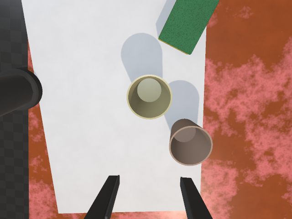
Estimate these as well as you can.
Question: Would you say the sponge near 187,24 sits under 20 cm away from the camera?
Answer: no

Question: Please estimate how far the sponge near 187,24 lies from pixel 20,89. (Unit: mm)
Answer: 336 mm

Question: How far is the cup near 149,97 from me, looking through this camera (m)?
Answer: 0.454 m

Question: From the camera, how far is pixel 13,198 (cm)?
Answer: 125.3 cm

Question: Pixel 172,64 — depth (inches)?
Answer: 17.3 in

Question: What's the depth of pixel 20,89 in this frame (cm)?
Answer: 39.4 cm

